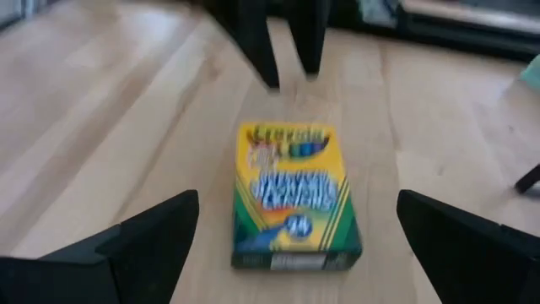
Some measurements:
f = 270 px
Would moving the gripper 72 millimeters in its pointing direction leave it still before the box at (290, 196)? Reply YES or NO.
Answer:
NO
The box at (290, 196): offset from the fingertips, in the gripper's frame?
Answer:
right by 1 millimeter, down by 24 millimeters and forward by 46 millimeters
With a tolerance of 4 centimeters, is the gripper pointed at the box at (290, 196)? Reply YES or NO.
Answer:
YES
